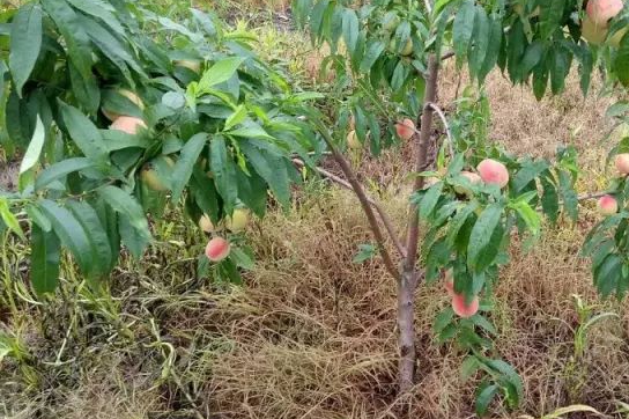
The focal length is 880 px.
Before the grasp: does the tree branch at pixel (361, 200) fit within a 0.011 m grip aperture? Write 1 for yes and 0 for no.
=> 0
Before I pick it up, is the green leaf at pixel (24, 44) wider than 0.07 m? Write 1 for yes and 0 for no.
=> 0
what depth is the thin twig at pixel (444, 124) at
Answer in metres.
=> The camera is 1.7 m from the thin twig at pixel (444, 124).
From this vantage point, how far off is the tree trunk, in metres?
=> I'd say 2.0 m.
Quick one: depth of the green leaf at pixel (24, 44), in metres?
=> Looks like 1.2 m.
